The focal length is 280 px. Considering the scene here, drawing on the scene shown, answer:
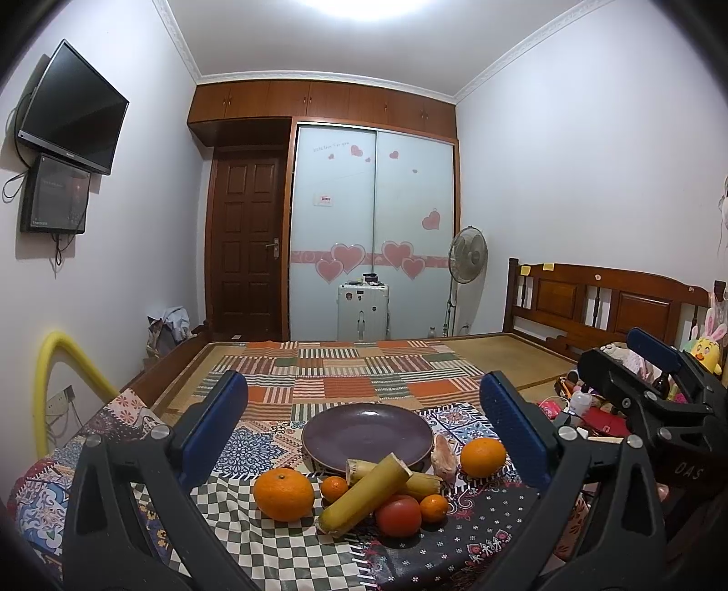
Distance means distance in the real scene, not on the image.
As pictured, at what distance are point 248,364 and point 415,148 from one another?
224.5 cm

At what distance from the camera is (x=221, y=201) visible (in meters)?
2.546

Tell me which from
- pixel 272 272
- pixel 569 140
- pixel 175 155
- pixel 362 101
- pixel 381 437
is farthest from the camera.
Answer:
pixel 272 272

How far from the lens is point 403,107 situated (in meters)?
2.213

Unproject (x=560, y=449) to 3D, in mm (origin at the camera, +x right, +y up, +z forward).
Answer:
(62, -49, 62)

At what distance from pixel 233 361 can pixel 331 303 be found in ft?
4.104

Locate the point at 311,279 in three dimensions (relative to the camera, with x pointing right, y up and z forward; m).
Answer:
(-0.440, 0.111, 2.285)

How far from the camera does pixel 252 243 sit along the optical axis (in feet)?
8.737

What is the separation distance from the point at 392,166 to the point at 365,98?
72.9 cm

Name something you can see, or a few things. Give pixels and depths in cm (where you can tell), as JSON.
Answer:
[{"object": "patchwork blanket", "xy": [345, 368], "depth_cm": 115.7}, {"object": "empty purple plate", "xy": [366, 435], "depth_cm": 40.2}, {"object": "yellow hoop", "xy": [59, 363]}, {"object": "big orange", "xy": [284, 494], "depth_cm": 22.0}, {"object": "red tomato", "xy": [398, 517], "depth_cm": 20.4}]

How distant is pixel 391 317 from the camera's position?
2430 mm

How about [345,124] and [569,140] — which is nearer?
[569,140]

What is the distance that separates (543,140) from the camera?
1.329 metres

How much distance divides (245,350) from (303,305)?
101.0 cm

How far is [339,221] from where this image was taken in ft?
7.459

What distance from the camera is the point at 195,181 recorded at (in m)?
2.307

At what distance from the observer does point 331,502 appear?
9.79 inches

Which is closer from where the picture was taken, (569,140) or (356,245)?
(569,140)
